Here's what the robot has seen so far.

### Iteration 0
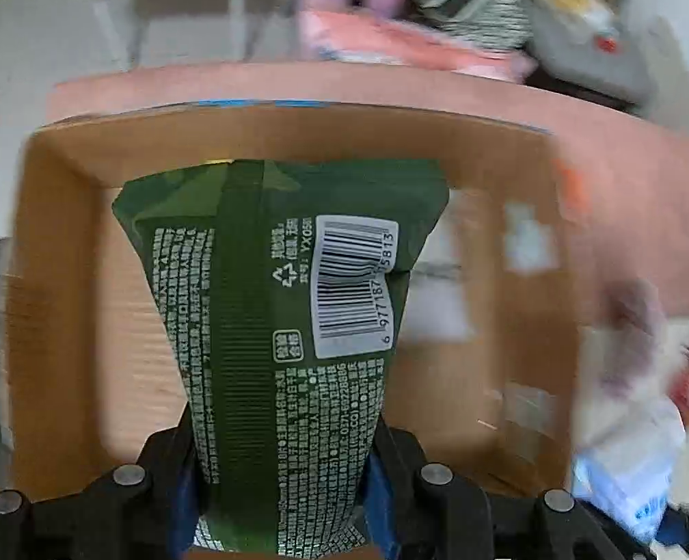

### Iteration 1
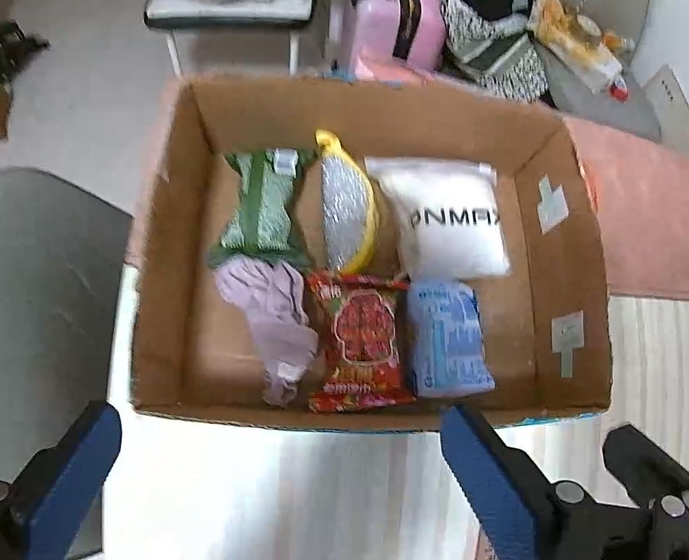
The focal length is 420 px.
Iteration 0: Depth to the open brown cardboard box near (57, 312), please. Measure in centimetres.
approximately 22.5 centimeters
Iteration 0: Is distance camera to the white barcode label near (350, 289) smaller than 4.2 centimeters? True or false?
false
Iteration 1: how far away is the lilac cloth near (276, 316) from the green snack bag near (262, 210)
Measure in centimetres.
approximately 8.8 centimeters
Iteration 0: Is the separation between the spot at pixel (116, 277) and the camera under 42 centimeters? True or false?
true
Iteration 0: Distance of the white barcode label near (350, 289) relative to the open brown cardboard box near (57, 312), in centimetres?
approximately 22.6 centimeters
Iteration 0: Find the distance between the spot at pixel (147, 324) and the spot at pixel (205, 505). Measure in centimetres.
approximately 23.6 centimeters
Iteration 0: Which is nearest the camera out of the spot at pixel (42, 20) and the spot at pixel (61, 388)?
the spot at pixel (61, 388)
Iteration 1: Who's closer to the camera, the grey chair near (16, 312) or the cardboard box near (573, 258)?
the grey chair
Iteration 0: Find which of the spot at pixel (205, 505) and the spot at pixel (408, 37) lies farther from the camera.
the spot at pixel (408, 37)
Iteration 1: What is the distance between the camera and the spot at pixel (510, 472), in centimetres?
approximately 8.2 centimeters
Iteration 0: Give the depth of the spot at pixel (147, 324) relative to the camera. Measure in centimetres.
approximately 29.2 centimeters
